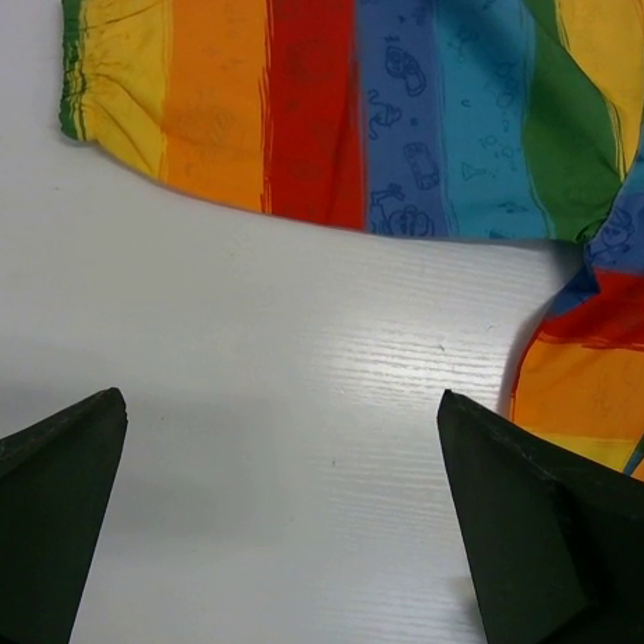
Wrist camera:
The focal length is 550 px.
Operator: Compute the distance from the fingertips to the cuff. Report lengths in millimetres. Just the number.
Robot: 250
